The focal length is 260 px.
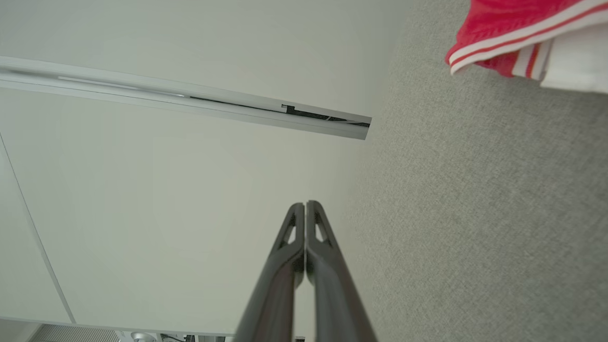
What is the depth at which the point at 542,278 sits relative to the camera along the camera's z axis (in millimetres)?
119

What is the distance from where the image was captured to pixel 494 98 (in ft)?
0.553

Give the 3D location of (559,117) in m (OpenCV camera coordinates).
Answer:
(0.129, -0.027, 0.127)

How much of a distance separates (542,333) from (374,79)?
63.0cm

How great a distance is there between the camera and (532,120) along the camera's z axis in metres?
0.140

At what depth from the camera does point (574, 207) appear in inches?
4.45

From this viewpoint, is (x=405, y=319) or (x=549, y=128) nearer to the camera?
(x=549, y=128)

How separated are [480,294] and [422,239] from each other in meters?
0.064

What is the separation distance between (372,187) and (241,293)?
773mm

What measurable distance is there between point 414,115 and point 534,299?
186mm

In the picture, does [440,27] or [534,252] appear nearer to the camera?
[534,252]

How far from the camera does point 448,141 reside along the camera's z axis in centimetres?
20.2

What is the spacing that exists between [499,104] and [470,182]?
5.3 cm

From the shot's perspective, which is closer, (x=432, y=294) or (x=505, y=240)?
(x=505, y=240)

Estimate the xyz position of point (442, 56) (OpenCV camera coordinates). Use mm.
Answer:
(124, -103, 235)

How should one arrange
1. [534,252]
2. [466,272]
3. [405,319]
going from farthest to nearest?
1. [405,319]
2. [466,272]
3. [534,252]

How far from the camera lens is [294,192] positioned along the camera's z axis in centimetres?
76.5

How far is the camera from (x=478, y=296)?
150 millimetres

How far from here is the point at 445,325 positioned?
168mm

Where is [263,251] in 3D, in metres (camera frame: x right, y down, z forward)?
(-0.135, 0.264, 0.828)

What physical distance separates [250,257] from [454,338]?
760mm

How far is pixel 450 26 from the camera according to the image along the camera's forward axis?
0.234 meters

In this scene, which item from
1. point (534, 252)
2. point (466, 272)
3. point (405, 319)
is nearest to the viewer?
point (534, 252)
